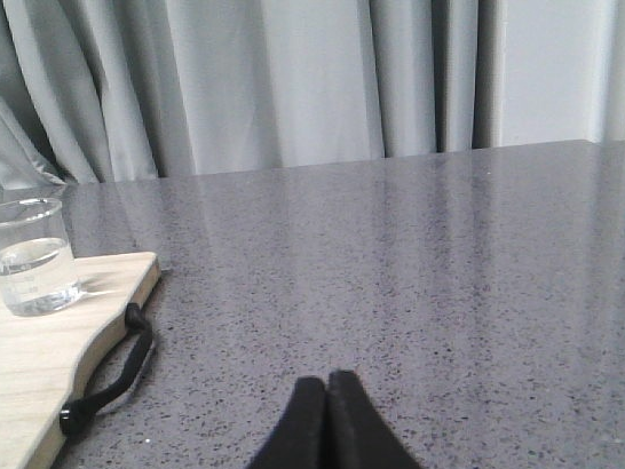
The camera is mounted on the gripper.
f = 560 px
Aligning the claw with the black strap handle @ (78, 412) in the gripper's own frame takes 114 millimeters to the left and 84 millimeters down.
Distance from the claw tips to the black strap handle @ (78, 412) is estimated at 187 millimeters.
